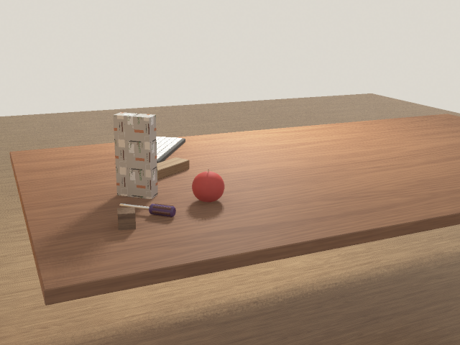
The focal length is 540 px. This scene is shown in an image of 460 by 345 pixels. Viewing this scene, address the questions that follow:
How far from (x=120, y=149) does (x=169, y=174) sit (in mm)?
229

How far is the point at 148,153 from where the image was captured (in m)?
1.296

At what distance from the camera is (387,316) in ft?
6.615

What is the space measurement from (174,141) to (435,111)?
4998 millimetres

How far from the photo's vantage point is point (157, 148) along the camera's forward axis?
1742 millimetres

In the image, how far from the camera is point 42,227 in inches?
45.42

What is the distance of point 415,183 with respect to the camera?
147.8cm

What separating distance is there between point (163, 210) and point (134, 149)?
186 millimetres

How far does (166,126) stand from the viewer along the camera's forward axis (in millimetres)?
5157

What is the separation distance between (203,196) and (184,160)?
305mm

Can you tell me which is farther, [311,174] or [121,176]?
[311,174]

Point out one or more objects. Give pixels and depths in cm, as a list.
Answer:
- box (136,154): 130.7 cm
- block (172,167): 151.8 cm

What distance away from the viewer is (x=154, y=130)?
1304mm

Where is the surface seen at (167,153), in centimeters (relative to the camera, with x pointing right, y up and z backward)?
(-19.5, 5.9, -169.2)

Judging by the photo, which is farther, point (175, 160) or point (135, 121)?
point (175, 160)

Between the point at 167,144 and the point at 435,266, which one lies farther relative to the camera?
the point at 435,266

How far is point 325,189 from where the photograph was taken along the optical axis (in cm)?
142.1

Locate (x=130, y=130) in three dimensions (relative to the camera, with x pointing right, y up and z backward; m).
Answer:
(-0.236, 0.100, -1.293)
